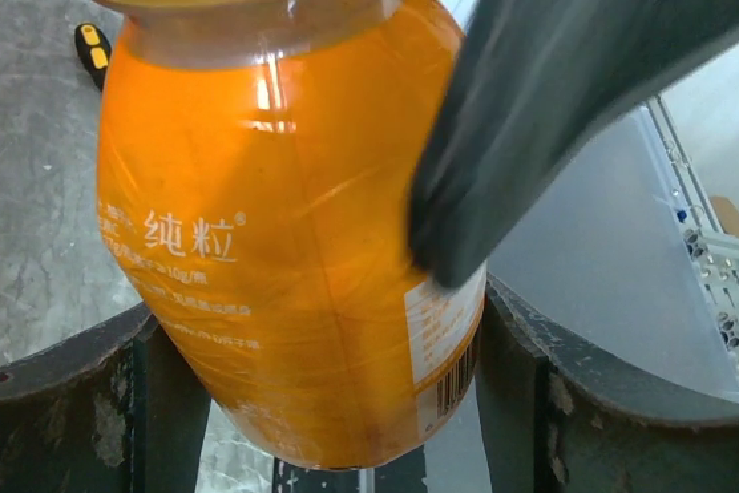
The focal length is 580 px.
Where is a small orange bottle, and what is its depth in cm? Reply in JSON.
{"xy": [289, 41], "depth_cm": 6.4}
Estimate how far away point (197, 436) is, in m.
0.120
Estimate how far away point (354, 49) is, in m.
0.066
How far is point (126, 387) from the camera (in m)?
0.085
